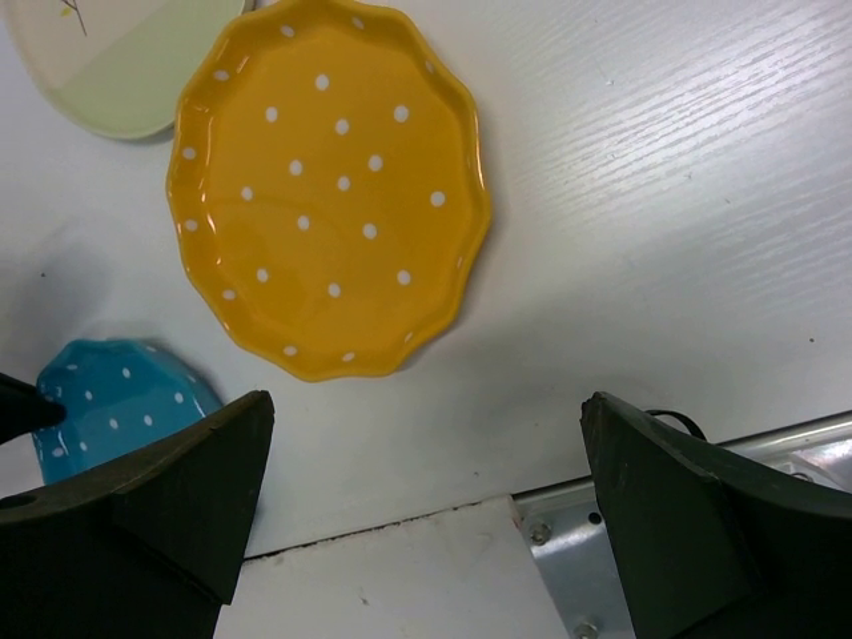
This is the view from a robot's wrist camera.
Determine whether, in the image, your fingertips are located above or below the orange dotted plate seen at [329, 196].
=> below
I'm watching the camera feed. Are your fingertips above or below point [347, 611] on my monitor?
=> above
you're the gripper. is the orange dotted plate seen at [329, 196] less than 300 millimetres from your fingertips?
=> yes
